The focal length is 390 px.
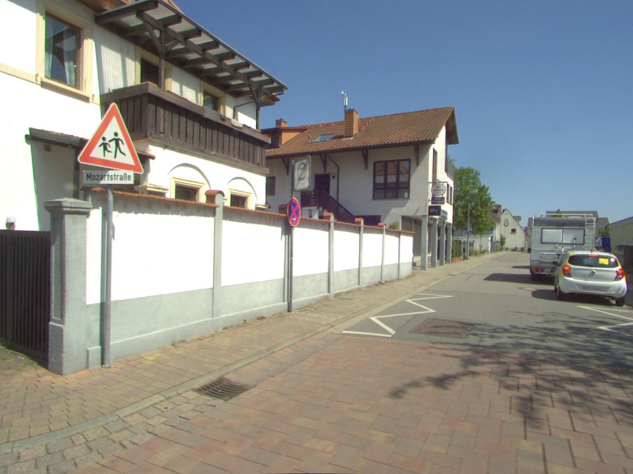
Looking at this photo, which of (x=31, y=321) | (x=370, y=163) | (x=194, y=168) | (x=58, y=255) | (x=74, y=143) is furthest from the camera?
(x=370, y=163)

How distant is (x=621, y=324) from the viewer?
8.32 m

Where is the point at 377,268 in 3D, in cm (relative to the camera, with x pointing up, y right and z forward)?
(-109, 222, 1410)

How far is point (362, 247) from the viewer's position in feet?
41.2

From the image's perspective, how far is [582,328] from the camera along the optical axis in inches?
307

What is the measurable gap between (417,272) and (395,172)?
6.09m

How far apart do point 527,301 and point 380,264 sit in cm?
488

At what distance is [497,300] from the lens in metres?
11.7

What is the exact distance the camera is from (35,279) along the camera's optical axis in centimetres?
471

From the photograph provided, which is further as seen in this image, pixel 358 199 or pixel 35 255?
pixel 358 199

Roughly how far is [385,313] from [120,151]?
645 centimetres

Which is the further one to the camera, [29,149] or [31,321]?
[29,149]

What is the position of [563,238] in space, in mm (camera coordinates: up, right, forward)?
(-73, 10102, 16054)

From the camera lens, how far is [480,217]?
51.7 m

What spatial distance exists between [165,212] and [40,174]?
4296mm

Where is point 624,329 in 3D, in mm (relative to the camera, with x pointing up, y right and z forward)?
(-1789, 6174, 7859)

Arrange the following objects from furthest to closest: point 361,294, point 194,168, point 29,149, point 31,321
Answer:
point 361,294 > point 194,168 > point 29,149 > point 31,321

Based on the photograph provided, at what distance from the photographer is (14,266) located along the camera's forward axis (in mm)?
4982

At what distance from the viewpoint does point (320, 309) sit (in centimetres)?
896

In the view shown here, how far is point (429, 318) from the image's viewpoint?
8.44 m

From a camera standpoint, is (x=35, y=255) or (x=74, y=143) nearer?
(x=35, y=255)

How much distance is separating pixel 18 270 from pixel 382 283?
1132cm

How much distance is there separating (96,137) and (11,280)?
2289 millimetres
